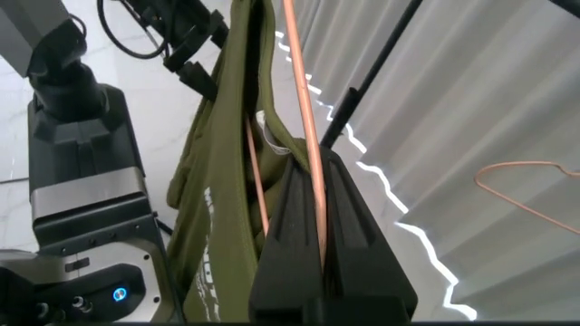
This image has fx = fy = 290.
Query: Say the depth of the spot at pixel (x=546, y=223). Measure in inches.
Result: It's about 39.8 inches away.
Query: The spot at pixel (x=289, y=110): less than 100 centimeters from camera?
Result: No.
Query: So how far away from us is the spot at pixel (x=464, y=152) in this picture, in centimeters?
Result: 123.8 centimeters, roughly.
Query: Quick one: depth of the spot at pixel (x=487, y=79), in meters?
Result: The spot at pixel (x=487, y=79) sits about 1.109 meters away.
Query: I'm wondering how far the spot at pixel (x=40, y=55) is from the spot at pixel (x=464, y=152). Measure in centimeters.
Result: Just about 137.7 centimeters.
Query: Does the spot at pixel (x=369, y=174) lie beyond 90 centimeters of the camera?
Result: Yes.
